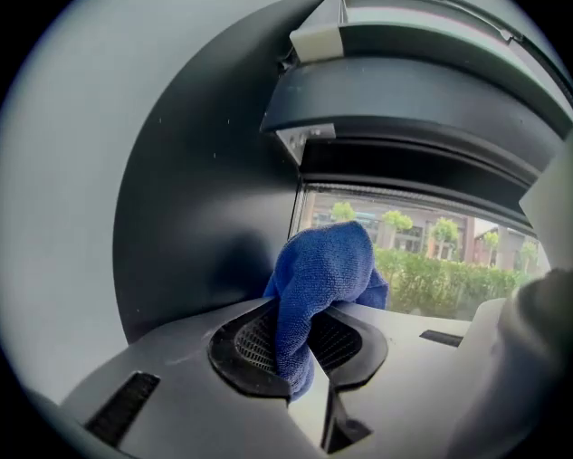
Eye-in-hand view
Which is farther from the spot the photo was taken from, point (x=290, y=228) or the cloth at (x=319, y=279)?
=> point (x=290, y=228)
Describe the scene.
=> A gripper holds a bunched-up blue cloth near a window, with a dark curved panel to the left and dark and pale horizontal structures above. Outside there is a green hedge with small trees and a building behind it. A blurry pale shape fills the lower right.
Would point (x=273, y=336) be more than 4 cm from the camera in this shot? (yes/no)
=> yes
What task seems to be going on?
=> Handling a blue cloth
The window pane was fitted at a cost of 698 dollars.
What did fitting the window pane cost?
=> 698 dollars
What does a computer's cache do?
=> It keeps frequently used data close at hand so it can be reached faster.
Distance from the cloth at (x=319, y=279) to point (x=370, y=257)? In cm, please. A rough figure will do.
=> 4
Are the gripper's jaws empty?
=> No, they're holding something
